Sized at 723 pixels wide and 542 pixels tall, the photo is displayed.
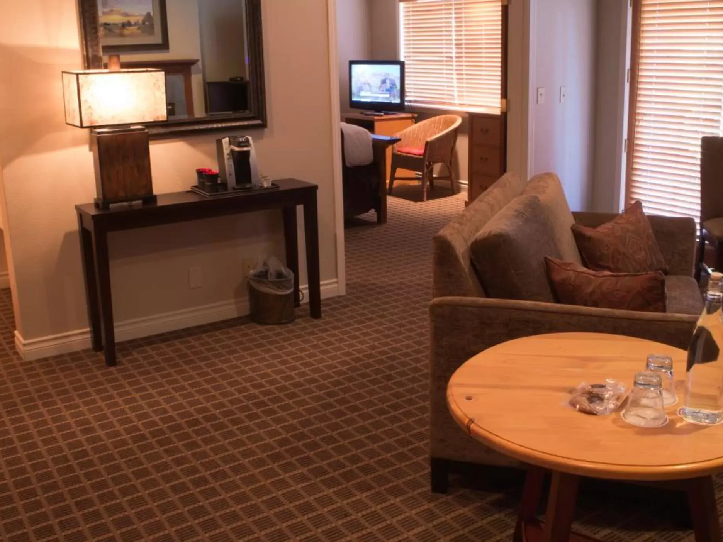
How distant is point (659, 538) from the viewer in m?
2.49

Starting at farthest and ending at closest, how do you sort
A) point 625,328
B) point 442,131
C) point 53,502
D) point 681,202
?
point 442,131, point 681,202, point 53,502, point 625,328

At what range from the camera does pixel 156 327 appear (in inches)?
175

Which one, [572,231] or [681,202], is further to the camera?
[681,202]

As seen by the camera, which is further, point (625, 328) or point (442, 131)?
point (442, 131)

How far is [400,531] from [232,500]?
615 mm

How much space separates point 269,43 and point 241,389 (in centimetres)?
198

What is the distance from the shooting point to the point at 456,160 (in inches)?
326

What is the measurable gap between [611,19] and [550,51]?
23.8 inches

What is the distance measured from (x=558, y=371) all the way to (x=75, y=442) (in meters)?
2.10

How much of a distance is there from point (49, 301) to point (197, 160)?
107 cm

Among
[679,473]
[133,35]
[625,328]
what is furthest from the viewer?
[133,35]

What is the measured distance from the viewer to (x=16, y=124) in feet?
12.6

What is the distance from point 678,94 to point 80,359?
429cm

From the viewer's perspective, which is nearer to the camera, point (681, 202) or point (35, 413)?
point (35, 413)

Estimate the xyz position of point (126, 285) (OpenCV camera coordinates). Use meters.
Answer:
(-1.26, 0.08, 4.30)

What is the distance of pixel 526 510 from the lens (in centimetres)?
229

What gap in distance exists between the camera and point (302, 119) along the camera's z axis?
4.66 m

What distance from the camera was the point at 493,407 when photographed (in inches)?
74.6

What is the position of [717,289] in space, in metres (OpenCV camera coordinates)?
(0.82, 0.04, 1.79)

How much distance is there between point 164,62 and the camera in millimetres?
4182

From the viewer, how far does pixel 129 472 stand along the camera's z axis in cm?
302

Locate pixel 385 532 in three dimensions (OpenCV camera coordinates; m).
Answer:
(0.08, 0.85, 2.59)
